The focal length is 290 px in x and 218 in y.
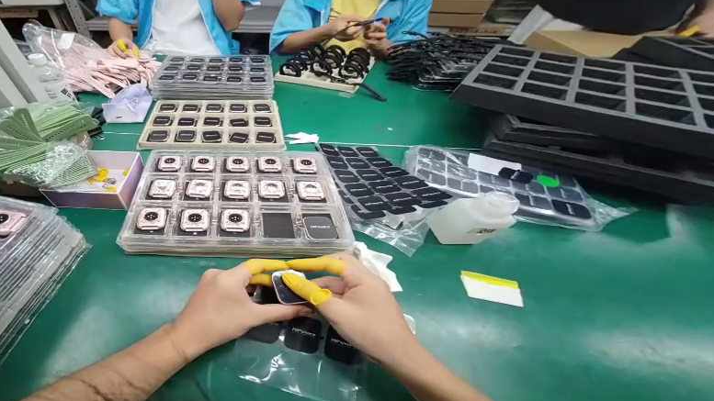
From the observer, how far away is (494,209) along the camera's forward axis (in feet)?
1.560

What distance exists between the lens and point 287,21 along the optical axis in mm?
954

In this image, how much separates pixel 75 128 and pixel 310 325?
0.510 meters

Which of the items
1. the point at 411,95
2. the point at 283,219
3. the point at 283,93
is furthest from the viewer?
the point at 411,95

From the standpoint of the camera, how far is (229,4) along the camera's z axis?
2.744 feet

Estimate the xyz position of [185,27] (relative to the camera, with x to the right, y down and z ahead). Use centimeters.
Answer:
(-53.5, -79.6, 83.2)

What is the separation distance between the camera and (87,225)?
33.1 centimetres

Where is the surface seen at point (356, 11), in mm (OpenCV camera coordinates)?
(6, -791, 977)

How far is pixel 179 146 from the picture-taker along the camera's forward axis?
48.1 cm

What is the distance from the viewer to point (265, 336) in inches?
13.02

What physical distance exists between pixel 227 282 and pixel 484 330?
31.0 cm

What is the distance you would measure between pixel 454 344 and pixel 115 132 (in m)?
0.711

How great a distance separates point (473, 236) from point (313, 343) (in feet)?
0.907

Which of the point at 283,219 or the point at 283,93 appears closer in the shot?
the point at 283,219

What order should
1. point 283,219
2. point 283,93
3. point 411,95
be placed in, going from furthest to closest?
point 411,95 > point 283,93 > point 283,219

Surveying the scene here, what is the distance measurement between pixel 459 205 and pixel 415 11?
38.38 inches

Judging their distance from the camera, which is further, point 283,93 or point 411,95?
point 411,95

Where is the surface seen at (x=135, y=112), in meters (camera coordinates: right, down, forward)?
(-0.455, -0.257, 0.503)

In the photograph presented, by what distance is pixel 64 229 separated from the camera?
0.809 ft

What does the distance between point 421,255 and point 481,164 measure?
265mm

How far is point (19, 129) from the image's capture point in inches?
9.64

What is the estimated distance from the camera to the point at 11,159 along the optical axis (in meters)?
0.236
